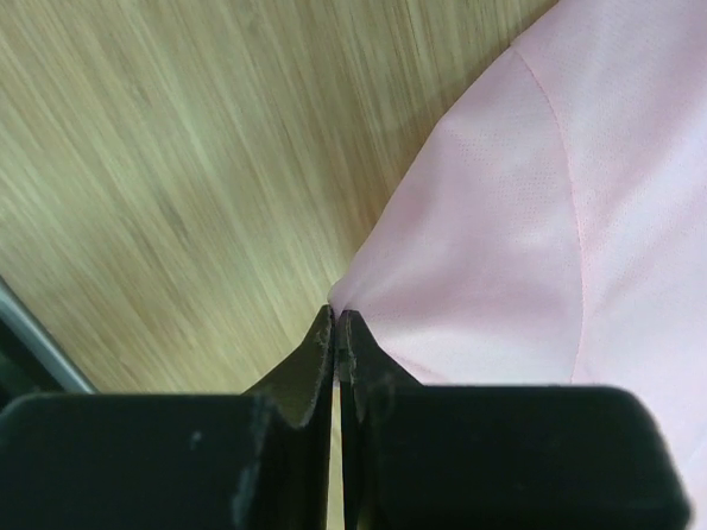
[request] I'd like the distance from the camera to pixel (543, 233). I need it in m.
[reply] 0.186m.
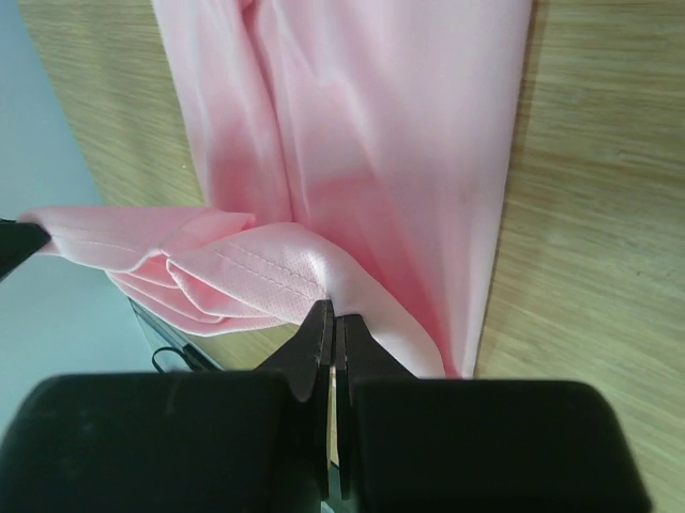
[request] I'd like the distance from the camera to pixel (222, 359). I need it in m.
[reply] 0.549m.
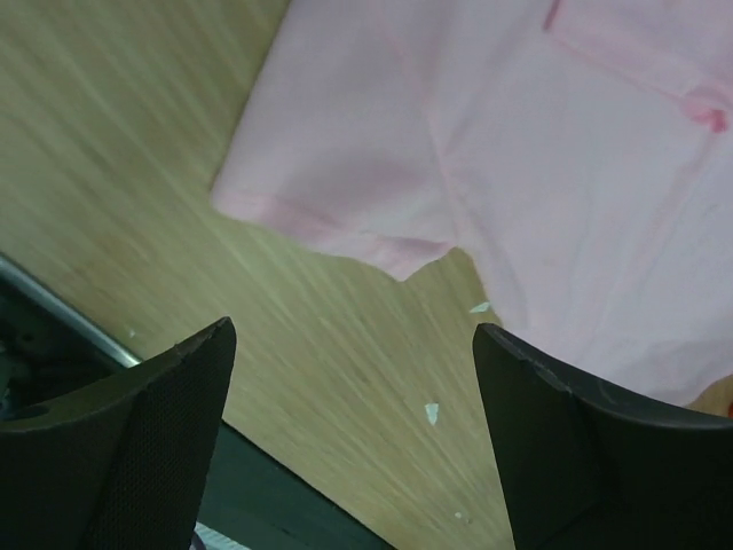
[request] I'd like the distance from the camera to pixel (346, 471). I need it in m.
[reply] 0.439m.
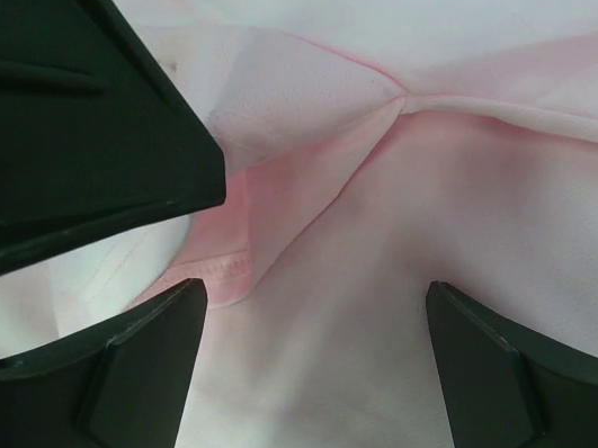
[request] I'd like the distance from the camera to pixel (570, 3). I need it in m.
[reply] 0.150m.
